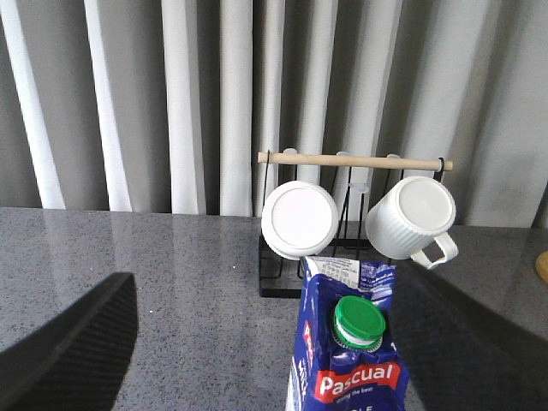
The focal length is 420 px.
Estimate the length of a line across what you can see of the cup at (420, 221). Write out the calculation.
True size ≈ 11.0 cm
Endpoints: (365, 225), (453, 220)
Apparent size = sqrt((453 - 365)^2 + (225 - 220)^2) = 88 px
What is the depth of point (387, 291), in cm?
27.1
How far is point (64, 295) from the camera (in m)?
0.532
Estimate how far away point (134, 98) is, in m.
0.647
